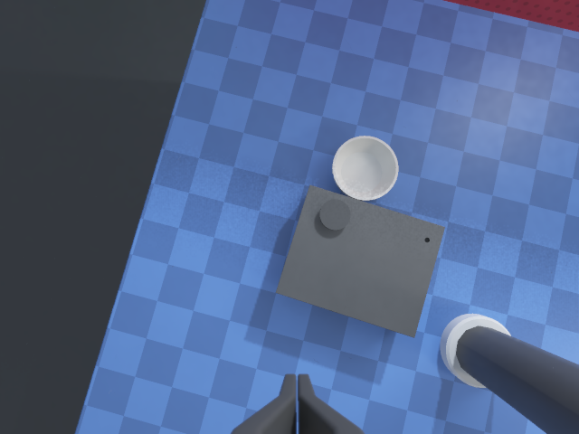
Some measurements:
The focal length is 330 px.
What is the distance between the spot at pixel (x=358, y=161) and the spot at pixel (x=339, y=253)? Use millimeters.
142 mm.
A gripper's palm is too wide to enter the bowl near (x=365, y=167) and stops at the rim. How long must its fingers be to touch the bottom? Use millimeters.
25 mm.
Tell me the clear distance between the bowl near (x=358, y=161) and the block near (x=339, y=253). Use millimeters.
6 mm.
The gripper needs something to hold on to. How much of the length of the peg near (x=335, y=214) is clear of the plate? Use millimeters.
9 mm.
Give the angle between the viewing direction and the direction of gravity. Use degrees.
5°.
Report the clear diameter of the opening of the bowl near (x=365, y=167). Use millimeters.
80 mm.
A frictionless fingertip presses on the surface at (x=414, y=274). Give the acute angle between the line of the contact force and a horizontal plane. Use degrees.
90°.
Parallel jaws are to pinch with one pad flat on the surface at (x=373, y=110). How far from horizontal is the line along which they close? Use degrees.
90°.
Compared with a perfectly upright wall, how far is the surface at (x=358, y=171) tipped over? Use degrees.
90°.
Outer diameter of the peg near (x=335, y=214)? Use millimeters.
37 mm.
